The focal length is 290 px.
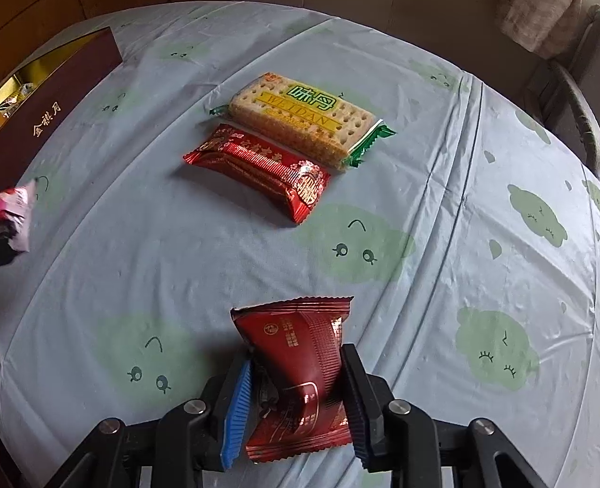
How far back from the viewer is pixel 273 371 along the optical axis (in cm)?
9.6

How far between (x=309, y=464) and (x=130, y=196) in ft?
0.57

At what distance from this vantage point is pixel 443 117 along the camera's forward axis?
0.21m

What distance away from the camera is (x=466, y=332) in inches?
5.19

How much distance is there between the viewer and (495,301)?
0.462 ft

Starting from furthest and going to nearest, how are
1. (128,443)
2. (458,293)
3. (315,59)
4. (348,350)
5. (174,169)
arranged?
(315,59) → (174,169) → (458,293) → (348,350) → (128,443)

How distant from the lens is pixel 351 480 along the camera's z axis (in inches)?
3.78

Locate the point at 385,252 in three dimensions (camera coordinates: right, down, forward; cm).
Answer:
(4.5, 0.4, 14.9)

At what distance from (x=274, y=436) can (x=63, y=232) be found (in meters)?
0.17

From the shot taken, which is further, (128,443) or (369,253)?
(369,253)

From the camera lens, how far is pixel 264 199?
15.8cm

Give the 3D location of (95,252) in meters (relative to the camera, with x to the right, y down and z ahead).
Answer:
(-0.118, 0.002, 0.138)

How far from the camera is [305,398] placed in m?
0.09

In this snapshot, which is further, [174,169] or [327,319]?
[174,169]

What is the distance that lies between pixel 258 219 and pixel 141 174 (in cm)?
8.7

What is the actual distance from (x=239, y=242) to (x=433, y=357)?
4.50 inches

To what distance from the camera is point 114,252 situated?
0.14 metres
